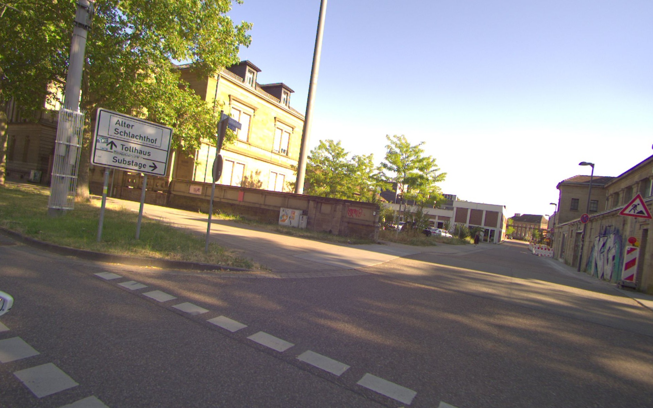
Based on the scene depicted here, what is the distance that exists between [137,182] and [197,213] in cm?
707

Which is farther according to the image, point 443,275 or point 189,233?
point 189,233

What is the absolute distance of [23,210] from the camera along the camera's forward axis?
38.0 ft

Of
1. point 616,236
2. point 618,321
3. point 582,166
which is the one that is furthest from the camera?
point 582,166

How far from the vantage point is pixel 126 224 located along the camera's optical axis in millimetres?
11040

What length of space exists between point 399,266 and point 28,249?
858 centimetres

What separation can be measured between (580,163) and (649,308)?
1586cm

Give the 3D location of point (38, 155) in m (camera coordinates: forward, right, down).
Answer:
(31.00, -26.71, -5.14)

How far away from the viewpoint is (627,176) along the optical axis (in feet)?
97.2

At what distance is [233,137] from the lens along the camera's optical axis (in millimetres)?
16752

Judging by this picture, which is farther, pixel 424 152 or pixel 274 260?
pixel 424 152

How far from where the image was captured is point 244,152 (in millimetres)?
26541

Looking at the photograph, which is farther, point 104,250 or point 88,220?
point 88,220

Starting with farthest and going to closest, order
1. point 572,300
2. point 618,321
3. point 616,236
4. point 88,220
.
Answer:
point 616,236 > point 88,220 > point 572,300 > point 618,321

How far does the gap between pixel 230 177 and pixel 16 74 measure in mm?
15951

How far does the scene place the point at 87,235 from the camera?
813cm

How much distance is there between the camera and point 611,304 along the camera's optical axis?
25.4ft

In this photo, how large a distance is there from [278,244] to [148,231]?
3807mm

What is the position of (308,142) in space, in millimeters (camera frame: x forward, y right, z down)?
(18017, -1036, -3633)

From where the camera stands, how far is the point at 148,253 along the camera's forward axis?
711 centimetres

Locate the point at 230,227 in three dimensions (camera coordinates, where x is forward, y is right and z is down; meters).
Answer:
(13.65, -3.97, 0.57)

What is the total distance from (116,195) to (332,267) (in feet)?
72.3

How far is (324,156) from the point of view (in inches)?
1008
